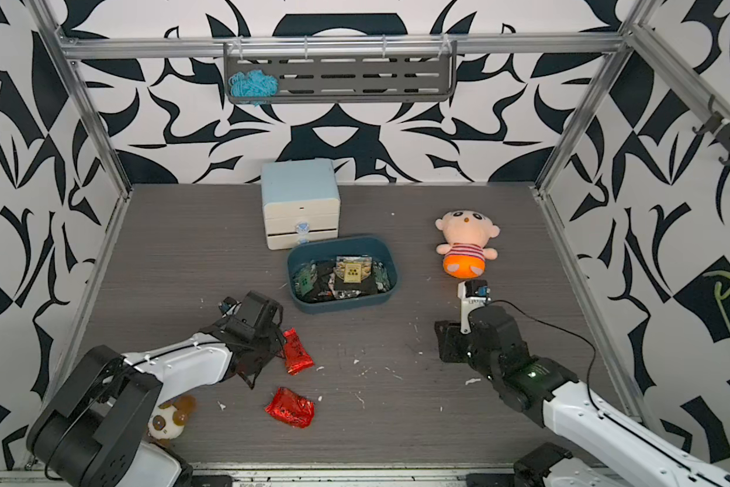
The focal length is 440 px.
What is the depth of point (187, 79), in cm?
101.2
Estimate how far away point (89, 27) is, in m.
0.924
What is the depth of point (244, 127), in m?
1.122
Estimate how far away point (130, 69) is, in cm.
99.3
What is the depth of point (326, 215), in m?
1.020
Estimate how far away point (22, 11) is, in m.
0.858
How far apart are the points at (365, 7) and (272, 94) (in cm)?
25.5
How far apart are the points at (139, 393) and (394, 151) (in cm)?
91.1
